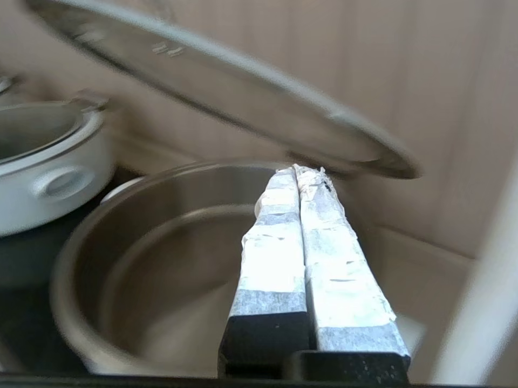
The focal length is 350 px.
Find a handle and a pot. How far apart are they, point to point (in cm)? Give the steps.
Handle: pixel (62, 182), depth ≈ 52.0 cm
Pot: pixel (19, 163), depth ≈ 48.0 cm
Difference across the image ≈ 4.5 cm
Depth difference = 52.0 - 48.0 = 4.0 cm
Straight-line distance = √(difference across the image² + depth difference²) = √(4.5² + 4.0²) = 6.0 cm
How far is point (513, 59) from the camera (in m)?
0.315
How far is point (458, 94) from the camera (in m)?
0.354
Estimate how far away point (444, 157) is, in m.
0.392
